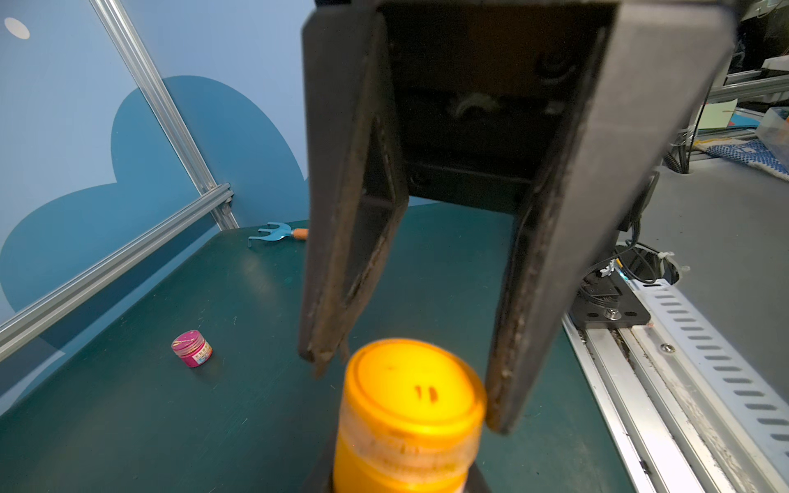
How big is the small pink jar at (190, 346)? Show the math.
Real span ≈ 4.3 cm
Opposite edges: (181, 334), (203, 362)
Span in the image = √((203 − 181)² + (362 − 334)²) = 36 px
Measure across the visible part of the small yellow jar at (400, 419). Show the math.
Real span ≈ 3.2 cm
Opposite edges: (340, 412), (481, 429)
Span in the image = √((481 − 340)² + (429 − 412)²) = 142 px
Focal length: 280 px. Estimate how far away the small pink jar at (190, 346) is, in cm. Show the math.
Depth = focal length × real span ÷ span in the image = 280 × 4.3 ÷ 36 = 33.4 cm
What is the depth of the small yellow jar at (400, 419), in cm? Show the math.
Depth = focal length × real span ÷ span in the image = 280 × 3.2 ÷ 142 = 6.3 cm
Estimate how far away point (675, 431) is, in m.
0.22
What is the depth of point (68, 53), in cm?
44.1
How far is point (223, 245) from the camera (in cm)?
61.9
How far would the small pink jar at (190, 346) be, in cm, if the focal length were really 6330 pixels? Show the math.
Depth = focal length × real span ÷ span in the image = 6330 × 4.3 ÷ 36 = 756.1 cm
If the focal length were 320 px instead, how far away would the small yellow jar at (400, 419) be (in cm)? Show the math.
Depth = focal length × real span ÷ span in the image = 320 × 3.2 ÷ 142 = 7.2 cm
